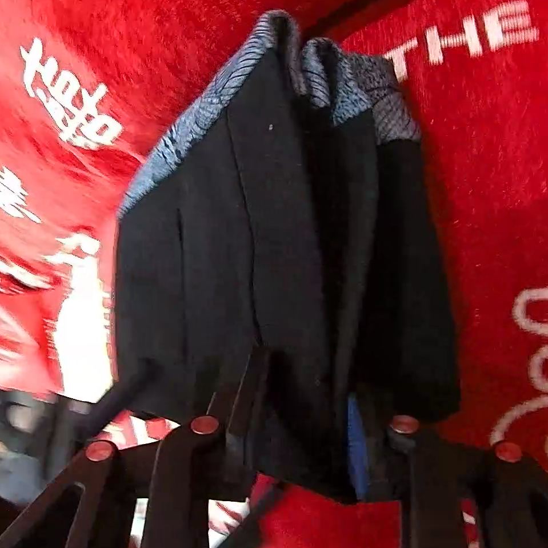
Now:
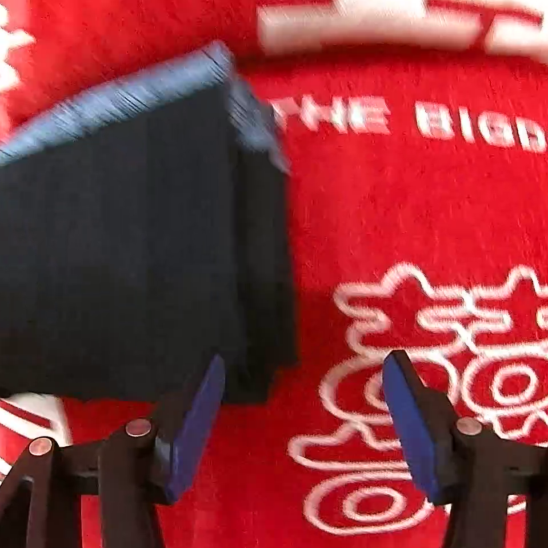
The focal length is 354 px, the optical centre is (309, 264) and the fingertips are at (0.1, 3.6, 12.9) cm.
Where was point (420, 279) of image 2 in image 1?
out of view
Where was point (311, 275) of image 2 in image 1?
[483, 278]
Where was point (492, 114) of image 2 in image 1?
out of view
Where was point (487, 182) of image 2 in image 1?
out of view
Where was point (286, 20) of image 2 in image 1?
out of view
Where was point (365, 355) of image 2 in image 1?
out of view
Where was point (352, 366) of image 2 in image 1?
[535, 412]
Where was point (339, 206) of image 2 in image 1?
[502, 163]
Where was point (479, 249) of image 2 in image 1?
out of view
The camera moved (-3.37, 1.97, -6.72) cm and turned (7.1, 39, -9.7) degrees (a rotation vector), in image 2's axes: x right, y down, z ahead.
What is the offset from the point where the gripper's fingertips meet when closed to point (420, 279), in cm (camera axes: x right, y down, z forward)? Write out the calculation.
Match in image 1: out of view, so can't triangulate
Estimated depth ≈ 20.3 cm
Right of the camera ≈ 6.6 cm
Down from the camera ≈ 0.9 cm
Offset = (right, down, depth) - fingertips = (6.6, 0.9, 20.3) - (0.1, 3.6, 12.9) = (6.5, -2.7, 7.4) cm
Between the fingers? no
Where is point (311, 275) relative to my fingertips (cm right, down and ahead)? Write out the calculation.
Match in image 1: (483, 278)
Lens distortion: too large to triangulate
Estimated depth ≈ 20.9 cm
Right of the camera = (x - centre x) × depth / focal length = (311 - 309) × 20.9 / 354 = 0.1 cm
Down from the camera = (y - centre y) × depth / focal length = (275 - 264) × 20.9 / 354 = 0.6 cm
Offset = (right, down, depth) - fingertips = (0.1, 0.6, 20.9) - (0.1, 3.6, 12.9) = (0.0, -3.0, 8.0) cm
Between the fingers? no
